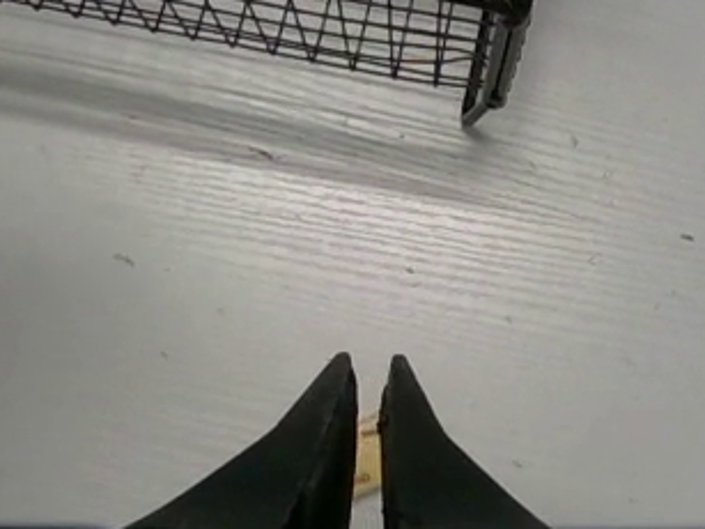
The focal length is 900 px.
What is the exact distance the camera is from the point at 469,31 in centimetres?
32.3

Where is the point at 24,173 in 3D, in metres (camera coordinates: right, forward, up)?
(-0.117, 0.330, 0.032)

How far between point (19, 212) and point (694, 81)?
246mm

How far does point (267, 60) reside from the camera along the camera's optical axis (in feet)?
1.077

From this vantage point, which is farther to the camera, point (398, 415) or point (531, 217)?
point (531, 217)

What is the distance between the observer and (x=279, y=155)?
0.324 meters

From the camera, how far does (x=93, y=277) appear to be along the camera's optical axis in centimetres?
32.4

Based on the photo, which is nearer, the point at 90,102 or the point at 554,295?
the point at 554,295

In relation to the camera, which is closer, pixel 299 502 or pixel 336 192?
pixel 299 502

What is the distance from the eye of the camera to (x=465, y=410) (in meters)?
0.307

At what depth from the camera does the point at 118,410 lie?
0.317 meters

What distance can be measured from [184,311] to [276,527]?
245 millimetres

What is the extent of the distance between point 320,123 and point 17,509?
17.1cm

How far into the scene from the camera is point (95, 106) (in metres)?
0.331

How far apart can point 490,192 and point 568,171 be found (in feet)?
0.094

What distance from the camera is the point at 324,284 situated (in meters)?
0.317

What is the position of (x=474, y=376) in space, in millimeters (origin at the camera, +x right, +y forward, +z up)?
(42, 309, -38)

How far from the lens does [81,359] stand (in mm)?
320

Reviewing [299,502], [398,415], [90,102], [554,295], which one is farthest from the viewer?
[90,102]

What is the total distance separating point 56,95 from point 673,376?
0.241 meters

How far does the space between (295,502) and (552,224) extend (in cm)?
24.2

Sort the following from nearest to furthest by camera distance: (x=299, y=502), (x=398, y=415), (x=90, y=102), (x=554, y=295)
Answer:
(x=299, y=502)
(x=398, y=415)
(x=554, y=295)
(x=90, y=102)

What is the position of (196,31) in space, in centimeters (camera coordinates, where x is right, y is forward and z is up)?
(-5.6, 32.7, 8.3)
